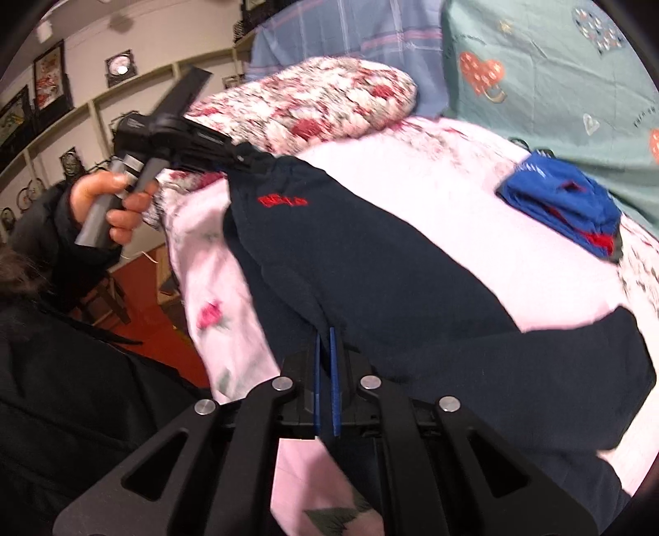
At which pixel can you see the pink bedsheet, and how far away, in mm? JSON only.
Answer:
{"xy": [453, 198], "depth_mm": 336}

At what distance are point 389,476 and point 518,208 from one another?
0.414 metres

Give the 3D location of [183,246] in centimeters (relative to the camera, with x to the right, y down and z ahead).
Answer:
(-17.7, -2.9, 28.4)

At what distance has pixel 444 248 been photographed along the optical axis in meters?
0.253

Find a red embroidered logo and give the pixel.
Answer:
(282, 201)

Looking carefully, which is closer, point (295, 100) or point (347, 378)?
point (347, 378)

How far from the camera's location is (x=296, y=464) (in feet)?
0.351

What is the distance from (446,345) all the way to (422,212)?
0.220m

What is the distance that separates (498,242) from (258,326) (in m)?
0.279

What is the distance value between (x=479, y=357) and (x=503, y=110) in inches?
28.23

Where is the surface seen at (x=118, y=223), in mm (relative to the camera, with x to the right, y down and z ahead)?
(-198, -44, 183)

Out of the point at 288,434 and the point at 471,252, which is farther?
the point at 471,252

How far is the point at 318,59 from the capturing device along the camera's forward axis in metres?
0.731

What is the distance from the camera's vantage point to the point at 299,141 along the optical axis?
0.530m

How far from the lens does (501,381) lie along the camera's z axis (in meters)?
0.111

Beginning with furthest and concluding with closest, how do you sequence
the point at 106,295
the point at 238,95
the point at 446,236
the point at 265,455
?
the point at 106,295, the point at 238,95, the point at 446,236, the point at 265,455

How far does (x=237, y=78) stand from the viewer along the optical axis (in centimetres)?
166.0

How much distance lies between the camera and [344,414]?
0.067 metres

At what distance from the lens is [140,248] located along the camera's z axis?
59.77 inches
